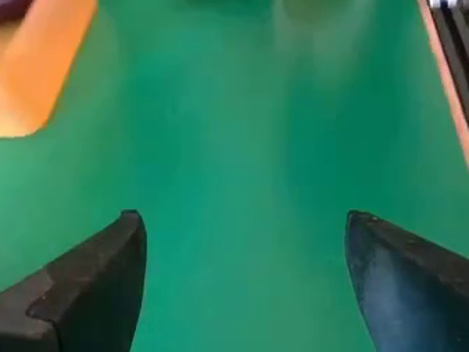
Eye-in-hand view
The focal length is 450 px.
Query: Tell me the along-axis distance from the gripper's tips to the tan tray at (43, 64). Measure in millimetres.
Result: roughly 225 millimeters
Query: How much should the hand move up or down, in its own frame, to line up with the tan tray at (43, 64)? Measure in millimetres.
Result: up: 4 millimeters
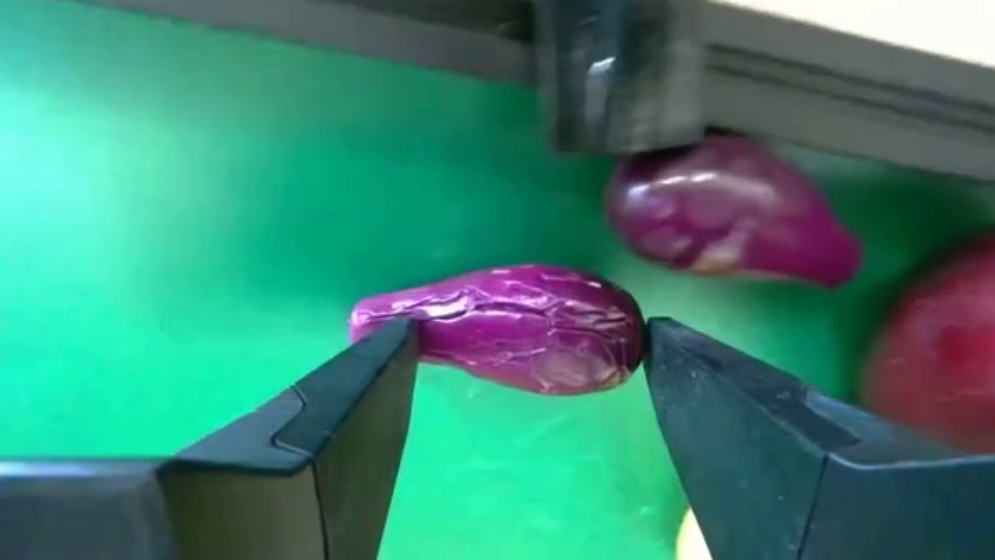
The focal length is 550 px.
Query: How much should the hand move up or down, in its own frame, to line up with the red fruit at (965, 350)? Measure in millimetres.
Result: up: 4 millimeters
